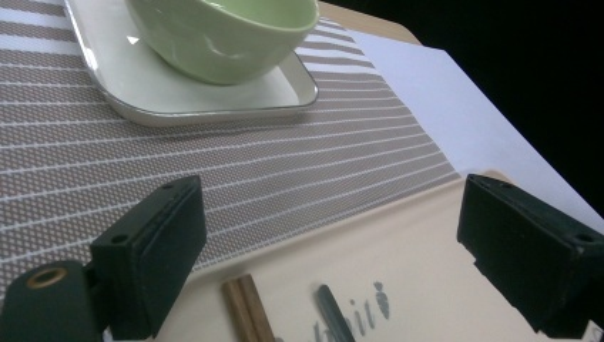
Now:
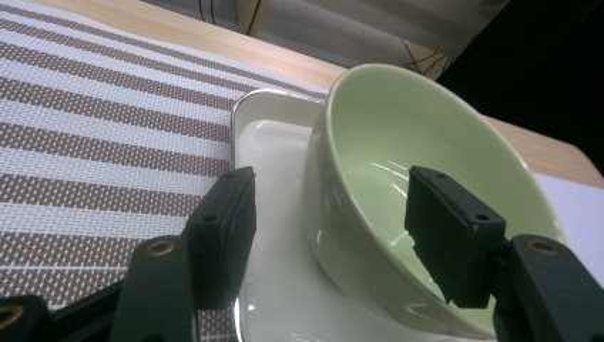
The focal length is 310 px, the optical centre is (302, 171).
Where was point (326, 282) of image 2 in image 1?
[174, 79]
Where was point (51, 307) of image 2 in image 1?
out of view
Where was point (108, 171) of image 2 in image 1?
out of view
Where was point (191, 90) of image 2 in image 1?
out of view
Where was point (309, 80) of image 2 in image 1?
out of view
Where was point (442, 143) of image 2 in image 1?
out of view
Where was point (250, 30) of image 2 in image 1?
out of view
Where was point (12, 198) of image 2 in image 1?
out of view
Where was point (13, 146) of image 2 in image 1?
out of view
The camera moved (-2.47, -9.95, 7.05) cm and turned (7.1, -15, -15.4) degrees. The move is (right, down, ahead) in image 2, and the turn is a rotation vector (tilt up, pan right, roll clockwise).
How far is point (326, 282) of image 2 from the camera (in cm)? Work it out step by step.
Same point in image 1: (174, 79)
Lens distortion: small
Corrected for the turn = (174, 79) rotated by (-7.1, 15, 15.4) degrees = (284, 106)
Disparity in y = 106 - 282 = -176 px
Pixels from centre = 106 - 171 = -65 px
Depth = (focal length * move down - pixels from centre * move ahead) / disparity = (310 * (-9.95) - (-65) * 7.05) / (-176) = (-3084.5 - (-458.25)) / (-176) = -2626.25 / (-176) = 14.9 cm
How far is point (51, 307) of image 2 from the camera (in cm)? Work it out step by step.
Same point in image 1: out of view, so can't triangulate
Depth ~ 10.1 cm
